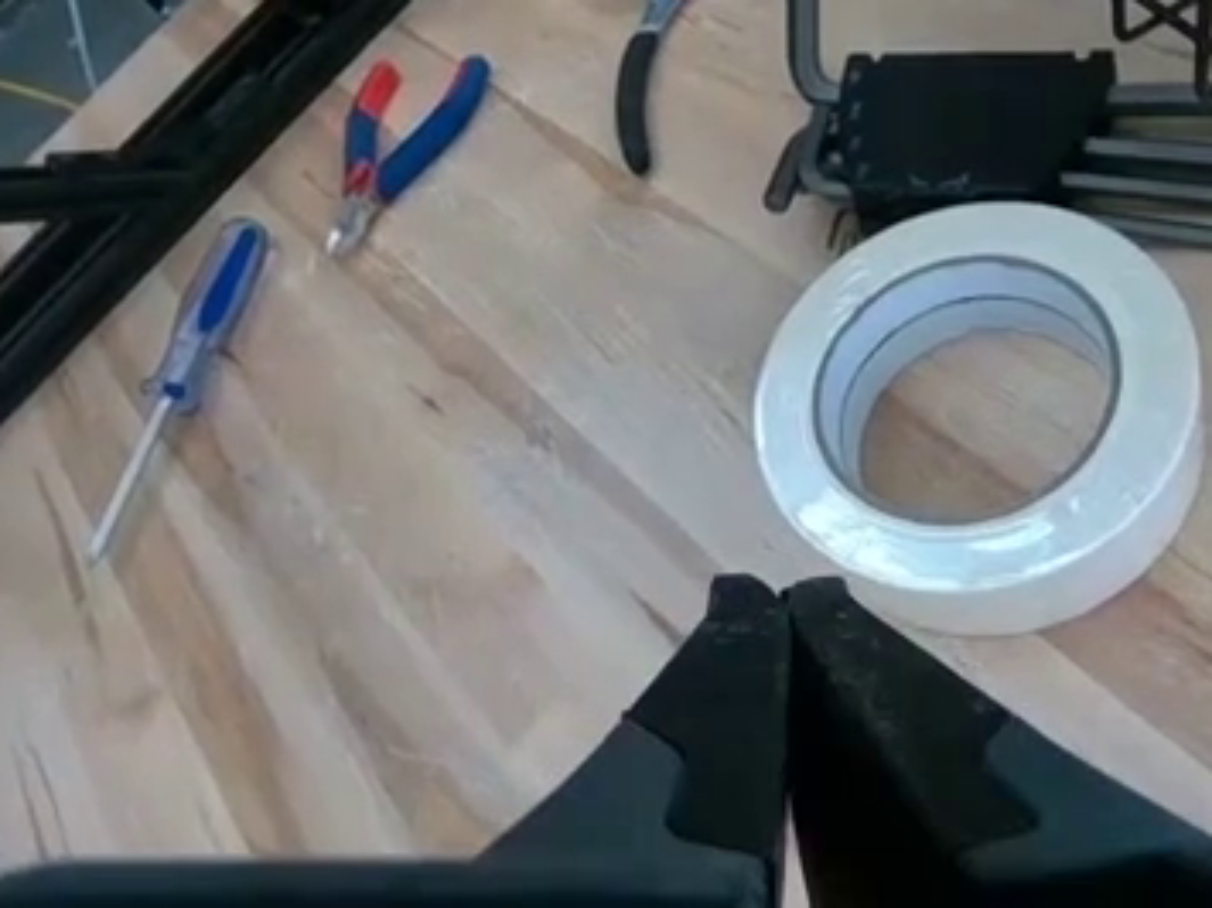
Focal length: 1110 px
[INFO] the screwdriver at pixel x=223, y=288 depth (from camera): 0.494 m
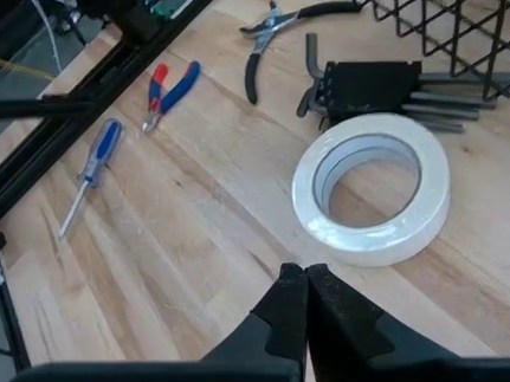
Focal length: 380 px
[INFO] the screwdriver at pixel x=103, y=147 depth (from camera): 0.482 m
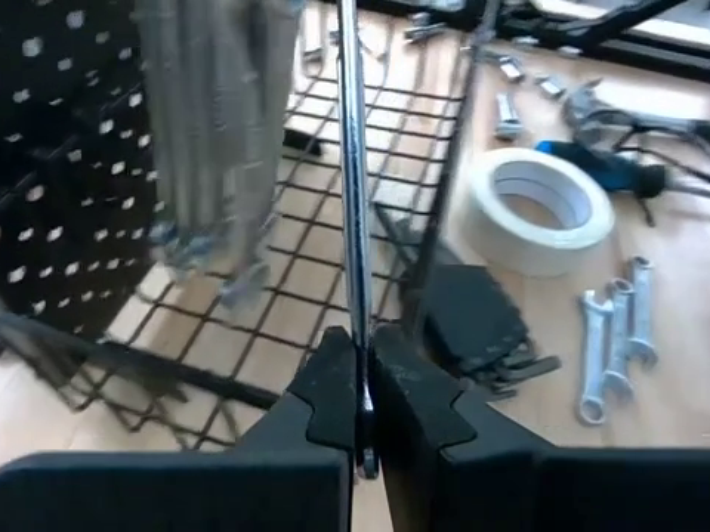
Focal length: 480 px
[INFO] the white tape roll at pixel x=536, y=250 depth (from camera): 0.358 m
